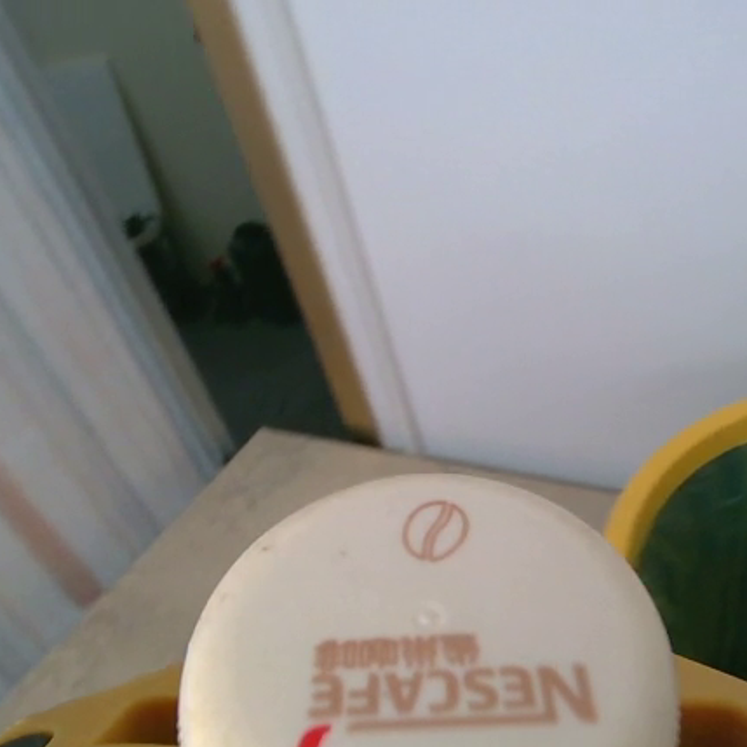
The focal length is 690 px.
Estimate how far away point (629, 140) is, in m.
0.533
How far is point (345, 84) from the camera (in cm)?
61.9
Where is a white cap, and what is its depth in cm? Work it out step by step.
Position in the image: (430, 653)
Edges: (187, 655), (671, 655)
Apparent size = 671 - 187 = 484 px
True size ≈ 4.4 cm
Distance from the camera = focal length × true size / apparent size = 690 × 4.4 / 484 = 6.3 cm
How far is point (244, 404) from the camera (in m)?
2.593
